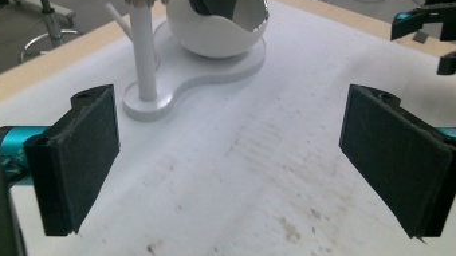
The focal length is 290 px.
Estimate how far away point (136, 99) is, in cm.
32.8
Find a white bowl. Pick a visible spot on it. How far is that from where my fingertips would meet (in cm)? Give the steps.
Where the fingertips would meet: at (228, 117), depth ≈ 11.4 cm
White bowl: at (219, 38), depth ≈ 34.4 cm
Forward = object depth - fingertip depth = 34.4 - 11.4 = 23.0 cm
Right of the fingertips ≈ 0.8 cm
Down from the fingertips ≈ -7.8 cm
Straight-line distance = √(forward² + right² + down²) = √(23.0² + 0.8² + (-7.8)²) = 24.3 cm
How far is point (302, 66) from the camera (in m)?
0.422
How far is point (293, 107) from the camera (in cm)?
35.7
